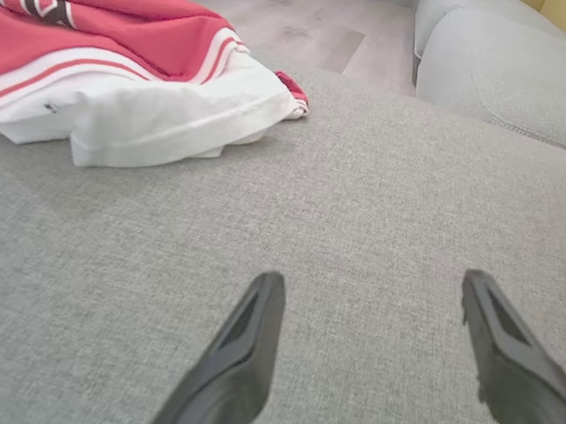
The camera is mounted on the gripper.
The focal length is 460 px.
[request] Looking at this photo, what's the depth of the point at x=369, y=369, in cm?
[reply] ~16.7 centimeters
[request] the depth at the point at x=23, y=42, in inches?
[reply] ~10.2 inches
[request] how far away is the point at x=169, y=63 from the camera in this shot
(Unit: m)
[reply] ~0.291 meters
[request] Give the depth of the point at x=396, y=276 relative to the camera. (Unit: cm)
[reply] ~20.5 centimeters
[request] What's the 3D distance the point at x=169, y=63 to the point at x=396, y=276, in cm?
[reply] ~18.6 centimeters
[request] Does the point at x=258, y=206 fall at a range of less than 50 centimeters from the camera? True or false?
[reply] true
